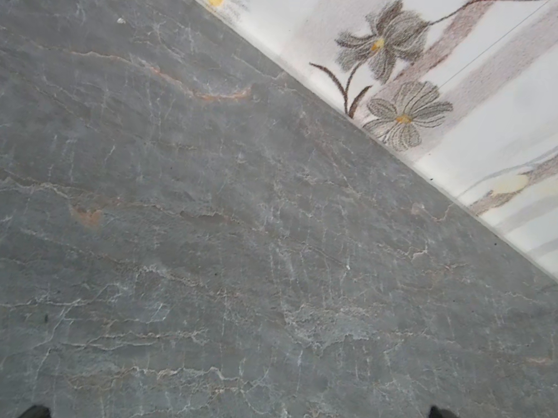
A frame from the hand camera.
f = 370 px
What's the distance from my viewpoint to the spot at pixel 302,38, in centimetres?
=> 46.1
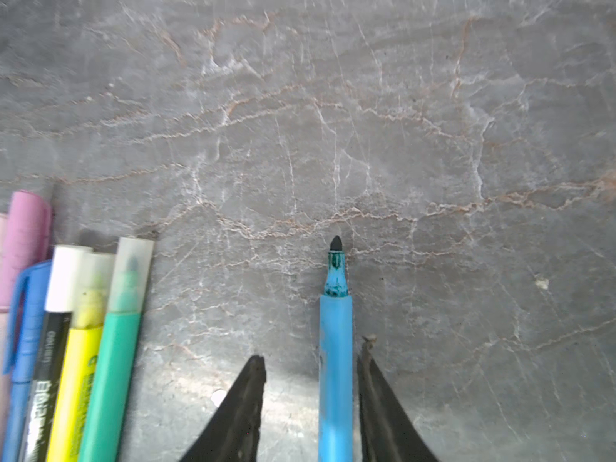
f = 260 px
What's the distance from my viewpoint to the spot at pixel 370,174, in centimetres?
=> 13.4
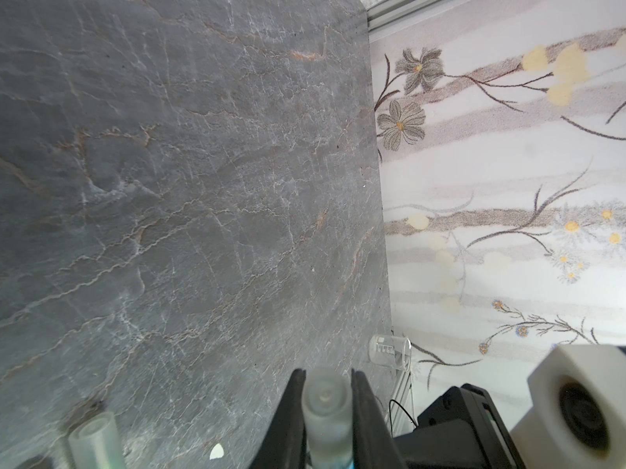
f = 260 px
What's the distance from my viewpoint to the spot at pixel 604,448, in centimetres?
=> 7.8
